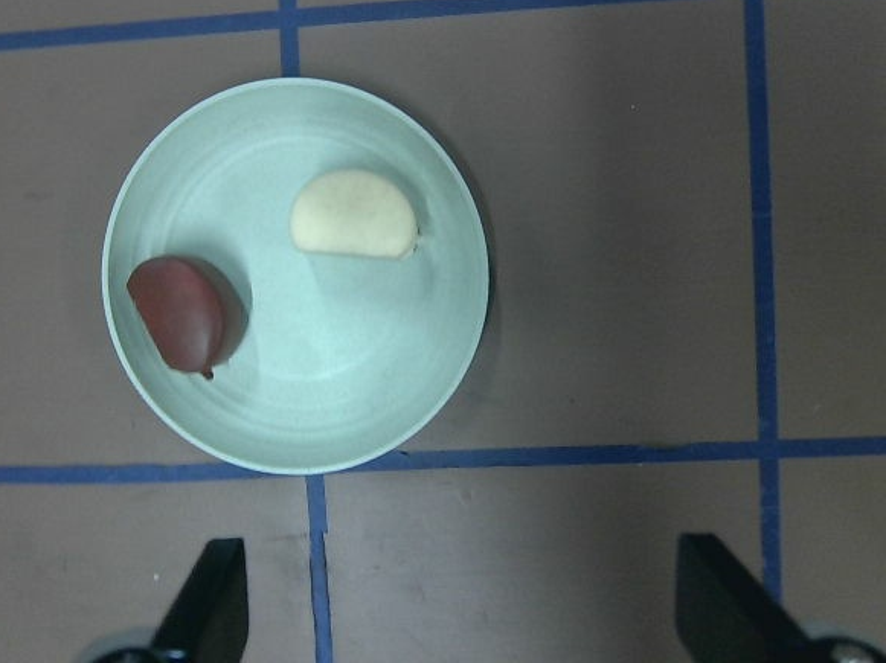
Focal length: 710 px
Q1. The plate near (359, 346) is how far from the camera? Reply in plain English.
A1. The depth of the plate near (359, 346) is 37.9cm.

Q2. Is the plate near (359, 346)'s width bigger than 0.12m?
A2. yes

